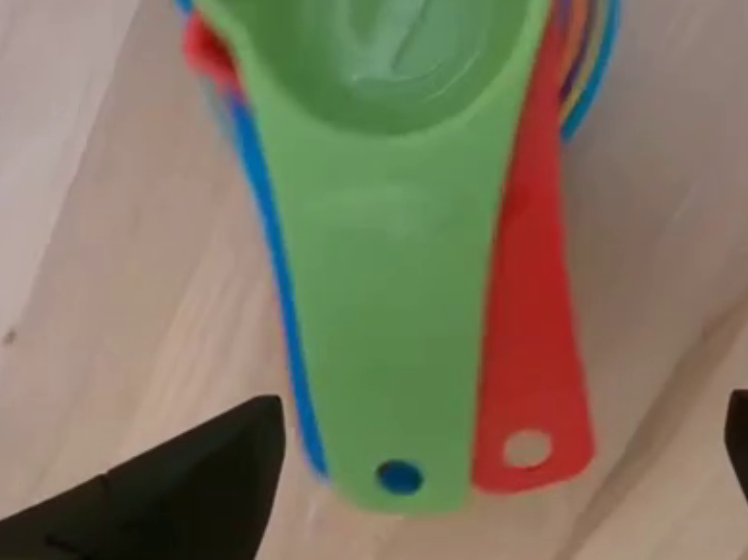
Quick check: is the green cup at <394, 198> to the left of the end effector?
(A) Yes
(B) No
(A)
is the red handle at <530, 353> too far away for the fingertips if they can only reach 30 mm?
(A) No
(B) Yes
(A)
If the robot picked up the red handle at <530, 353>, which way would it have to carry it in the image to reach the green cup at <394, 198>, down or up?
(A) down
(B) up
(B)
